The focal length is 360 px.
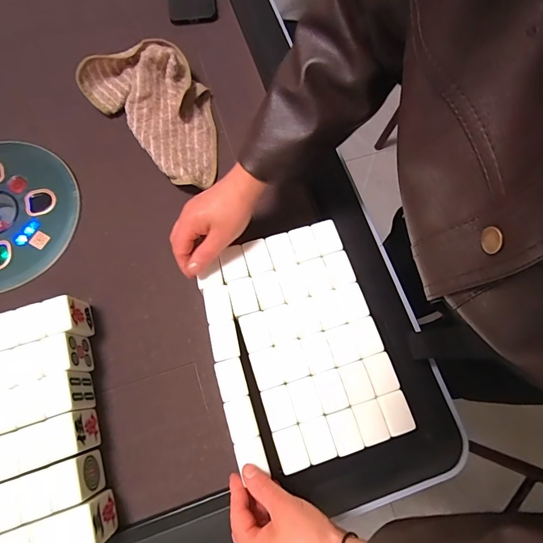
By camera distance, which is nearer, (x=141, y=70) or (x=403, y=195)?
(x=403, y=195)

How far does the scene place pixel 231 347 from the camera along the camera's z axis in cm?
41.3

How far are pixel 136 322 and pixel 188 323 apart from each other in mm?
68

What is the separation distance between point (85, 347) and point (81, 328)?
0.032 m

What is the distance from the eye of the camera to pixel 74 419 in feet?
1.295

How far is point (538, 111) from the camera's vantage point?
0.165 meters

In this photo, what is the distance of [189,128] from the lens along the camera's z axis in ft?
1.821

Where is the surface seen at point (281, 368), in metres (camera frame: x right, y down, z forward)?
(0.012, 0.108, 0.407)

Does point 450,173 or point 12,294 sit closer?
point 450,173

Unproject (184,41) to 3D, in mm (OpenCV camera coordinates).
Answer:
(-158, -420, 664)

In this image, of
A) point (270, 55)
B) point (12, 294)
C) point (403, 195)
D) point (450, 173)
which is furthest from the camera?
point (270, 55)

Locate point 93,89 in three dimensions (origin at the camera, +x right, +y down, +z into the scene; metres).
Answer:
(-0.271, -0.277, 0.555)

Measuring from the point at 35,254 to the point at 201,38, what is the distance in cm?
48.5

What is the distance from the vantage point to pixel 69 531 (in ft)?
1.181

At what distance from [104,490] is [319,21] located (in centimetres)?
54.1

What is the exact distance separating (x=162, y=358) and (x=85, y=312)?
0.117 meters

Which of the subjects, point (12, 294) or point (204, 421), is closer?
point (204, 421)

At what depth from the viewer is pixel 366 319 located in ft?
1.393

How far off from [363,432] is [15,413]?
1.221 ft

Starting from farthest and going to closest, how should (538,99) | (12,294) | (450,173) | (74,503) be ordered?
1. (12,294)
2. (74,503)
3. (450,173)
4. (538,99)

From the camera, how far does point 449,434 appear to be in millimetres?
421

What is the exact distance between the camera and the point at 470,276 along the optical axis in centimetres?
21.3

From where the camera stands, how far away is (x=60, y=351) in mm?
412
